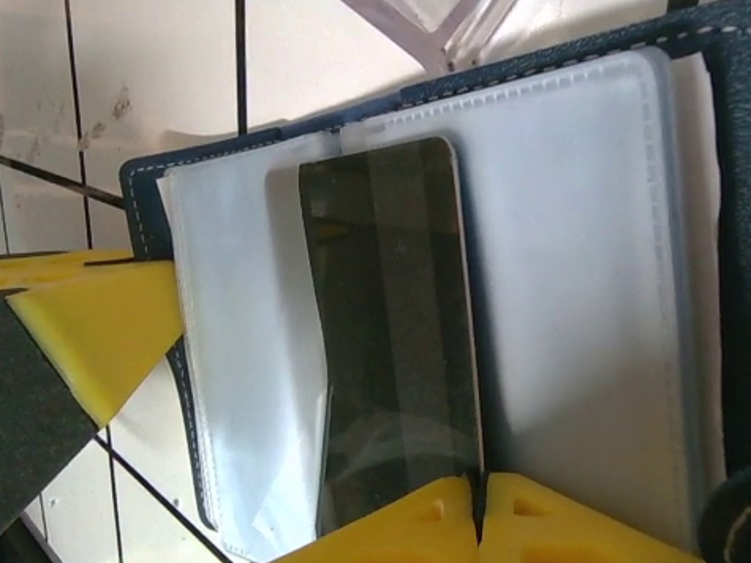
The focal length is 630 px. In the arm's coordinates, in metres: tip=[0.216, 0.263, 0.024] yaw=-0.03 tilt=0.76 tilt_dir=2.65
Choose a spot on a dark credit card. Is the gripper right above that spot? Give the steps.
Dark credit card: at (388, 324)
Spot straight below the gripper: (535, 478)
Offset right in the image ≈ -0.019 m
Offset up in the image ≈ 0.026 m
Image right, in the arm's axes = (cos(yaw), sin(yaw)) = (cos(-0.03), sin(-0.03)) = (1.000, -0.030)
Image up, in the arm's axes = (-sin(yaw), cos(yaw)) = (0.030, 1.000)
Move = offset right * image right + offset up * image up = -0.019 * (1.000, -0.030) + 0.026 * (0.030, 1.000) = (-0.018, 0.027) m
Goal = tip + move = (0.216, 0.263) + (-0.018, 0.027) = (0.198, 0.290) m
Distance to move = sqrt((-0.018)^2 + 0.027^2) = 0.032 m
Lined up (within 0.02 m)? 0.032 >= 0.02, so no
